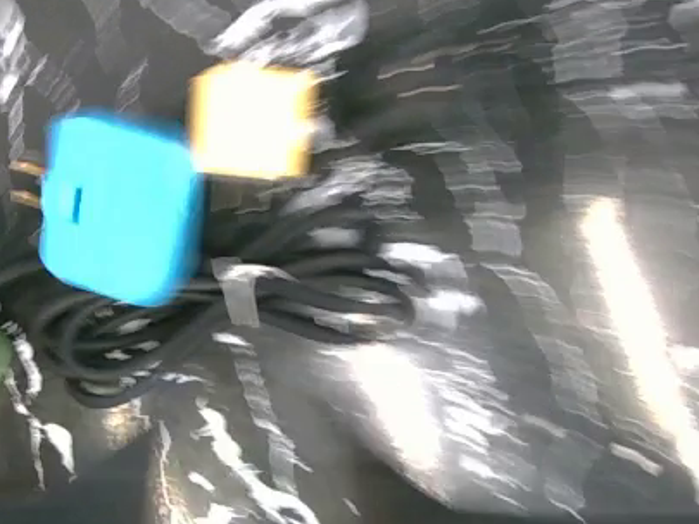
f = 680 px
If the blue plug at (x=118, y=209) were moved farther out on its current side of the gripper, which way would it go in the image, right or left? Left
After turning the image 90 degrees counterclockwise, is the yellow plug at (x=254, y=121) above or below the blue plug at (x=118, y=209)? Above
